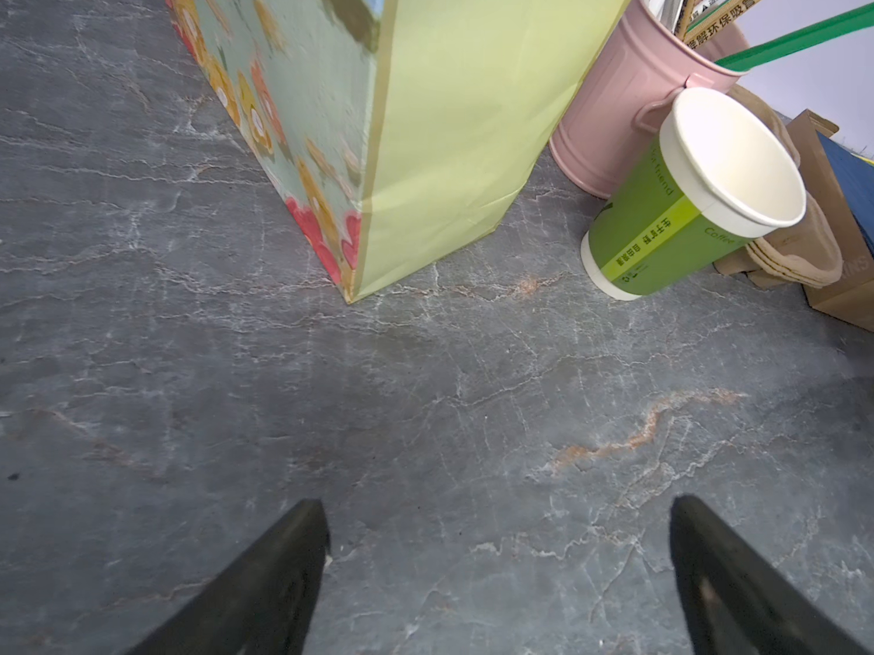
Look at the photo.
| true distance the green cup located at column 711, row 189 to the pink cup located at column 644, row 65 (mm) | 104 |
| the green cup located at column 711, row 189 grip opening (mm) | 72 |
| the green cup located at column 711, row 189 z distance from camera (mm) | 189 |
